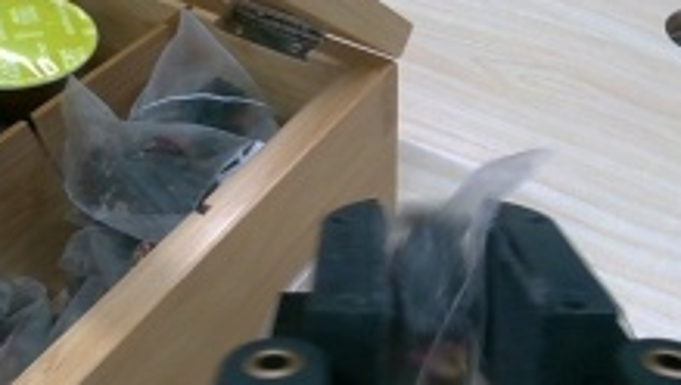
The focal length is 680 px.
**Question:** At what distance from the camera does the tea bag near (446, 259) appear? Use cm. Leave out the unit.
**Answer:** 9.0

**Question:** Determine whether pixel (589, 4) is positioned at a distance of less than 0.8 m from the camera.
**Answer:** Yes

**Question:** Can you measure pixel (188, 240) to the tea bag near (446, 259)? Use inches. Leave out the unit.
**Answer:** 3.7

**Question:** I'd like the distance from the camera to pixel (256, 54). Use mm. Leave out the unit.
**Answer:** 228

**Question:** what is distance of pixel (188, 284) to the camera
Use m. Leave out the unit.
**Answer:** 0.166

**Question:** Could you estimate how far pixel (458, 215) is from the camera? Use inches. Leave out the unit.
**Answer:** 3.6

